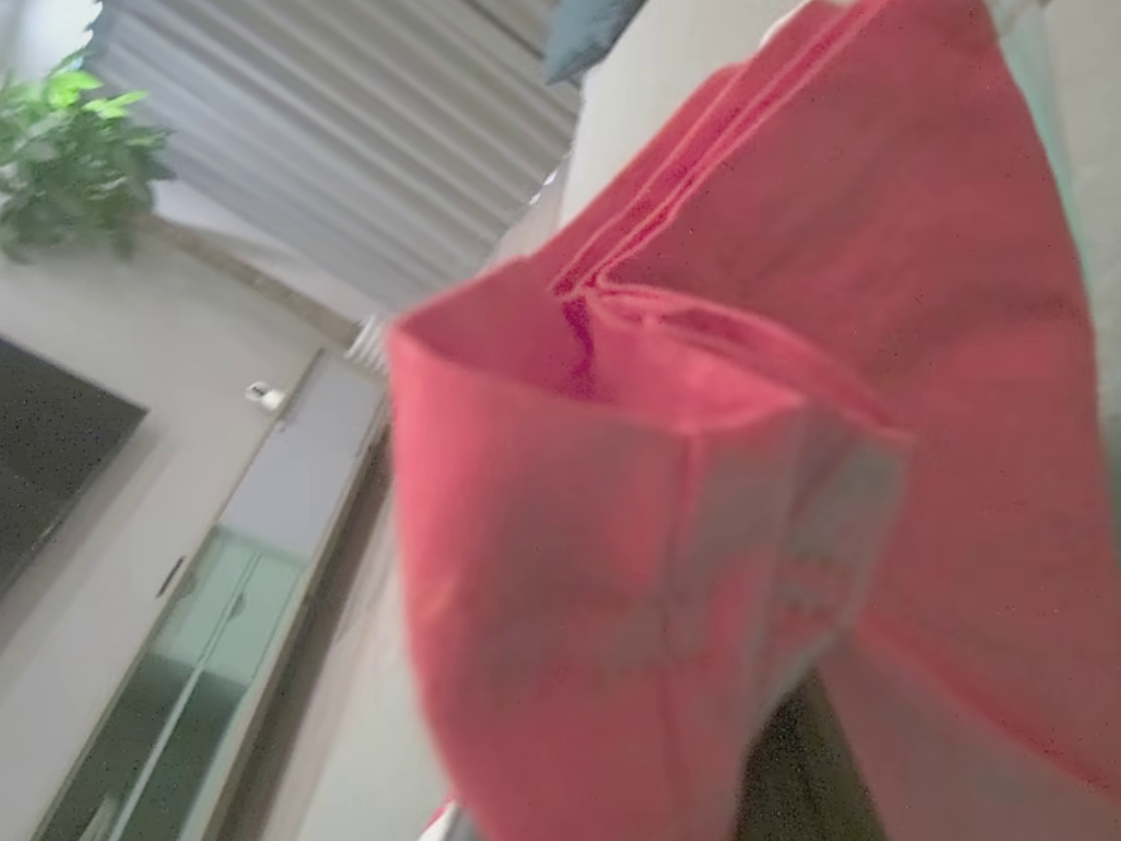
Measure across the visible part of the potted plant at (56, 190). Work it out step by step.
Physical span ≈ 73.7 cm
Edges: (21, 261), (103, 97)
Apparent span = √((103 - 21)² + (261 - 97)²) = 183 px
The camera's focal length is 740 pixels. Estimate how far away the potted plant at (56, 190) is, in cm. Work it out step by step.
Depth = focal length · physical span / apparent span = 740 · 73.7 / 183 = 298.0 cm
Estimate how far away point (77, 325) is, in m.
2.81
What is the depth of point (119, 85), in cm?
349.1
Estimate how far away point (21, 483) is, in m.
2.25
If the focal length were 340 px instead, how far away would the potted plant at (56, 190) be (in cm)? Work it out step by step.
Depth = focal length · physical span / apparent span = 340 · 73.7 / 183 = 136.9 cm
